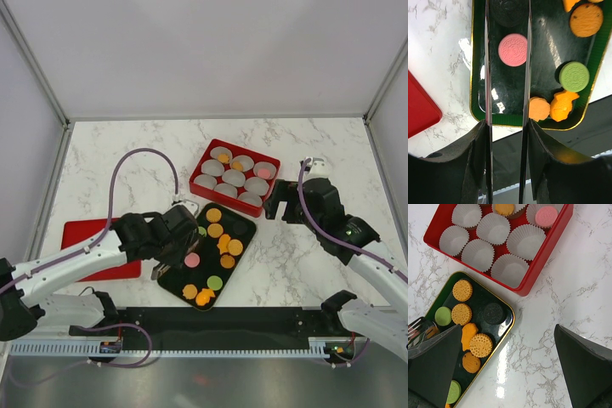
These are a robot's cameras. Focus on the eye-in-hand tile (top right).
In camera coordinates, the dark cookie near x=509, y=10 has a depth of nine inches.
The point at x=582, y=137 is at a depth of twelve inches.
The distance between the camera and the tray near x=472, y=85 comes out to nine inches.
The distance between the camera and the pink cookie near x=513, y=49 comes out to nine inches.
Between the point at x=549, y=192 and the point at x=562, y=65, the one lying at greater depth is the point at x=562, y=65.
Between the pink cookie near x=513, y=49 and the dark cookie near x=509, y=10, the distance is two inches.
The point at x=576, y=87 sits ten inches from the camera.
